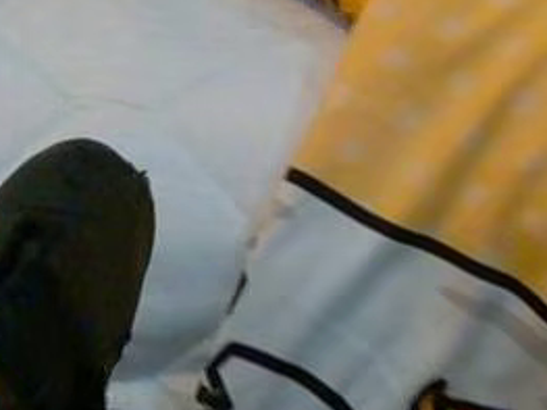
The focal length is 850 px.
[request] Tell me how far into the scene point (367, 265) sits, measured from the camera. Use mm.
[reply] 337 mm.
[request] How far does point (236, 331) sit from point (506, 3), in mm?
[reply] 175 mm.
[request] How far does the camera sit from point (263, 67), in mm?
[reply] 389 mm.
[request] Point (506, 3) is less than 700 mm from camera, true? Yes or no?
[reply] Yes.
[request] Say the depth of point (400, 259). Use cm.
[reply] 33.6 cm.
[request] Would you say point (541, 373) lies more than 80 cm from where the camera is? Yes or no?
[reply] No.
